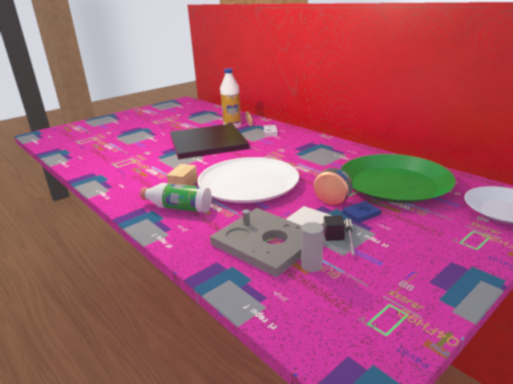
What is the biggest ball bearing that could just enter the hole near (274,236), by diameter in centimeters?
5
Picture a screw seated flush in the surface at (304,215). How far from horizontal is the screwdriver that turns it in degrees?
90
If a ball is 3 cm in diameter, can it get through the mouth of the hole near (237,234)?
yes
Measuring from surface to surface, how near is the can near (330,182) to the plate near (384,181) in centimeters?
2
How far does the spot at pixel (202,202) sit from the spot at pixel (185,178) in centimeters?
15
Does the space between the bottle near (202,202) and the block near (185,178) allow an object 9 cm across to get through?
no
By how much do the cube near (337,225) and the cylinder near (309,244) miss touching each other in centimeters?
7
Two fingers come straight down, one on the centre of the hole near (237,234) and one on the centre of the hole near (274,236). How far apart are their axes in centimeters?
8
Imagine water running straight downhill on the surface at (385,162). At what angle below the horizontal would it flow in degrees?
37
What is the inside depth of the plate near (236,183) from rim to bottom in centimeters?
2
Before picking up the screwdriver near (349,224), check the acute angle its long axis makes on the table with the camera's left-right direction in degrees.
83
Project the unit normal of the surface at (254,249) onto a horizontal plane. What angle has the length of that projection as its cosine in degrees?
90
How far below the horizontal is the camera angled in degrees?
27
